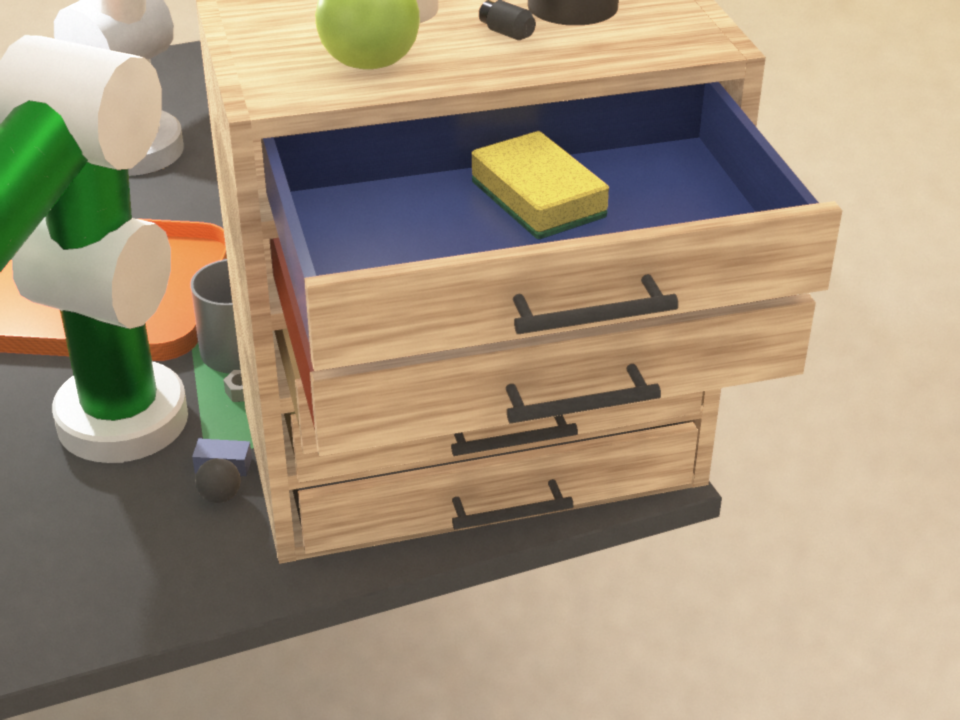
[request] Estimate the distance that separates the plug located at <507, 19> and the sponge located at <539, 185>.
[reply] 0.15 meters
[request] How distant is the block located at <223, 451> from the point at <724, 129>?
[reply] 0.59 meters
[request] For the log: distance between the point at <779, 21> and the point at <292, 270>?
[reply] 2.91 meters
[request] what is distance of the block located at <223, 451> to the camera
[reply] 1.45 meters
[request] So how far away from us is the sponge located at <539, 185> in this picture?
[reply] 1.12 meters
